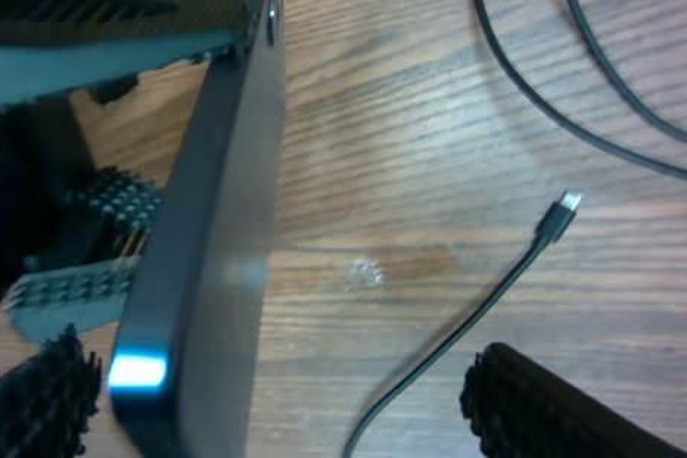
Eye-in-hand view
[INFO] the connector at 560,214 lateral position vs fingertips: Right: 142 mm
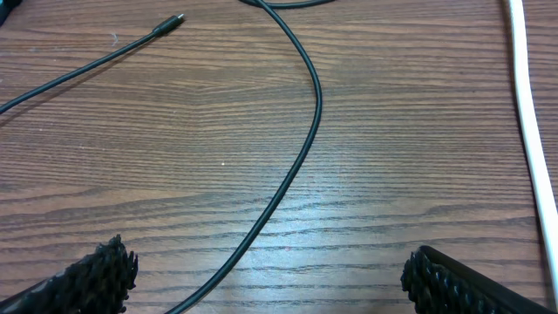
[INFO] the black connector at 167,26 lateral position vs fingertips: Left: 102 mm
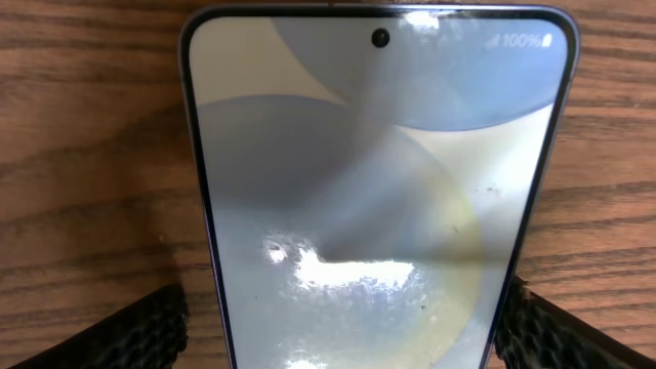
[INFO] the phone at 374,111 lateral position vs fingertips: Right: 10 mm
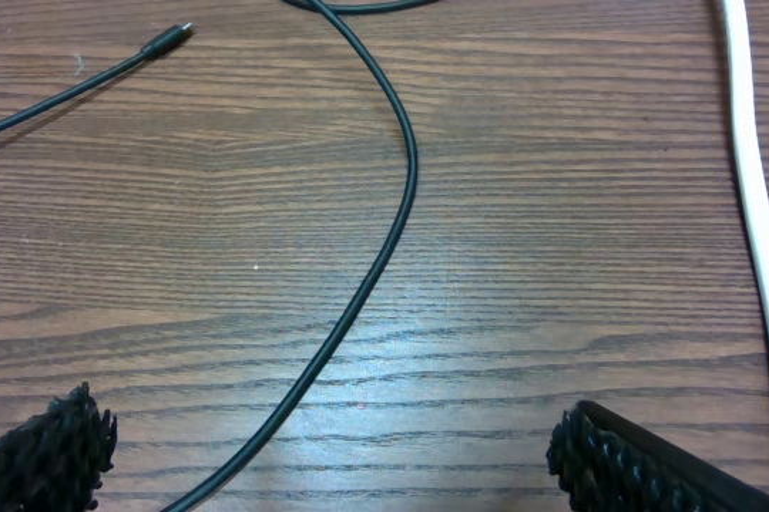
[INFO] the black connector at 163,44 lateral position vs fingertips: Left: 103 mm
